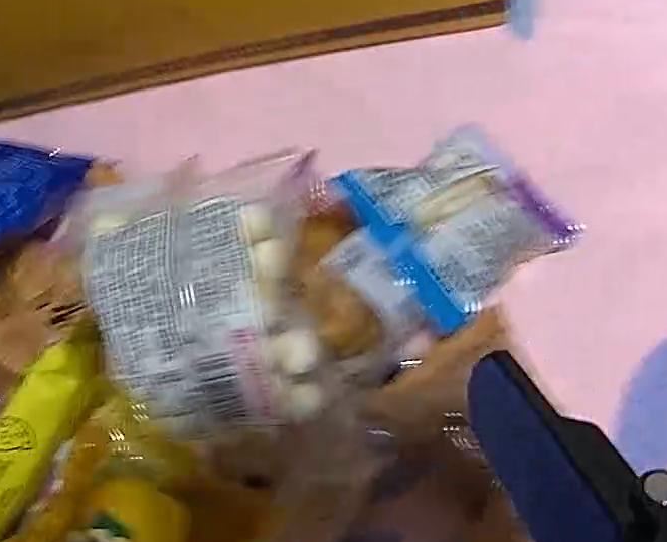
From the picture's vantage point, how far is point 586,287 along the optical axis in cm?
23.2

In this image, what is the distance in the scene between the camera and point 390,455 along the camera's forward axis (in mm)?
217

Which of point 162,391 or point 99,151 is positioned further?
point 99,151

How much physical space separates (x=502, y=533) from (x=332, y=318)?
104 mm

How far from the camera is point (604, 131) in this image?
24.9 cm

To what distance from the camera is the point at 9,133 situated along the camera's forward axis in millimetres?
304

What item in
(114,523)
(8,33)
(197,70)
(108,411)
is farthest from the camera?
(197,70)

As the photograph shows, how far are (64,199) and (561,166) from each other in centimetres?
22.2

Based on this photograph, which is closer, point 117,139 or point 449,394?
point 449,394

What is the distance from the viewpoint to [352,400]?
20.4 centimetres

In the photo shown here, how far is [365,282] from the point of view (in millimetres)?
219

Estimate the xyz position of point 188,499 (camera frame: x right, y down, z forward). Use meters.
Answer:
(-0.046, 0.079, 0.197)

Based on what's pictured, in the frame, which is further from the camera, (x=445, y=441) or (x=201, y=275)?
(x=445, y=441)

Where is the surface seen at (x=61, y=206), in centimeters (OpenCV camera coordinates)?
(-12.4, -2.8, 26.2)

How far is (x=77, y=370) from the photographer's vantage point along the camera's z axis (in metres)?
0.207

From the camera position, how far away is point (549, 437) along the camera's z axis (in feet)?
0.290

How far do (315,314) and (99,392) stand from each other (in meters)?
0.084

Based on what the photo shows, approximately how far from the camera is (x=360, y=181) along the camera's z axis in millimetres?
231

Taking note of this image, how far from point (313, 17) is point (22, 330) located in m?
0.182

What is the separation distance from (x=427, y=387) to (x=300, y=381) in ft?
0.163

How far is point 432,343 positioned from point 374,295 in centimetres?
2.9

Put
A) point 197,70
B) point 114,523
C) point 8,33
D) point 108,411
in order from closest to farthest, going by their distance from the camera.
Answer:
1. point 114,523
2. point 108,411
3. point 8,33
4. point 197,70

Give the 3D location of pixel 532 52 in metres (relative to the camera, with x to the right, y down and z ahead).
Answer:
(0.096, -0.097, 0.267)
